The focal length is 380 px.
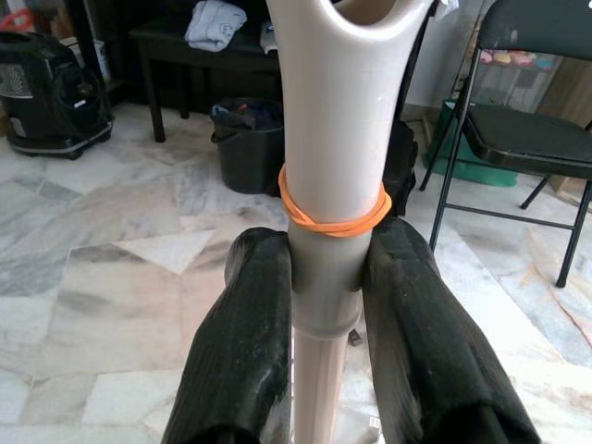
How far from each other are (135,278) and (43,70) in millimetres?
803

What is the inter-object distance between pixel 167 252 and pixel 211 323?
1081 mm

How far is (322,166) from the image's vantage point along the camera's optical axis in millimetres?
70

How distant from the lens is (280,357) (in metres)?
0.062

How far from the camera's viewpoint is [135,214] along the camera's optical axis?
3.927 ft

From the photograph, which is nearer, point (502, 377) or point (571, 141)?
point (502, 377)

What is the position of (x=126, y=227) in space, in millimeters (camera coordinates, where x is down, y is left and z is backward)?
(22, 531, -1148)

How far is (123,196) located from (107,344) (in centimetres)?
56.0

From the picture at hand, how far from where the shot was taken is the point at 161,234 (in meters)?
1.137

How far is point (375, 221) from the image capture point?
0.263 feet

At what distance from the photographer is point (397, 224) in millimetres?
92

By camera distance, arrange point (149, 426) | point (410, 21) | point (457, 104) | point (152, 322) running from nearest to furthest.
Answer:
1. point (410, 21)
2. point (149, 426)
3. point (152, 322)
4. point (457, 104)

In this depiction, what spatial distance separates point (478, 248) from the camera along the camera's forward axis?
1218 millimetres

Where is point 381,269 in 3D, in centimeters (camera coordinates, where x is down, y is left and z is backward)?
(1.0, -1.6, -7.7)

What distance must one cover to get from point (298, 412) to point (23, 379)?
909mm

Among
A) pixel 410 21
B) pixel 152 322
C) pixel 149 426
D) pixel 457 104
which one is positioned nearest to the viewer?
pixel 410 21

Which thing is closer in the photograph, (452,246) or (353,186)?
(353,186)

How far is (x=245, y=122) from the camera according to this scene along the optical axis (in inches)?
47.00

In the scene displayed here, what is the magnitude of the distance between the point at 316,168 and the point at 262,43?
129.5 centimetres

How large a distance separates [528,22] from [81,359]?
1405 millimetres

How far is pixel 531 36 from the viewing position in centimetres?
103.9

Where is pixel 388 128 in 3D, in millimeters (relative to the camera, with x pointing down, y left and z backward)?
(-17, -17, -72)

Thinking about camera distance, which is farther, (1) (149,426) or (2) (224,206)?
(2) (224,206)
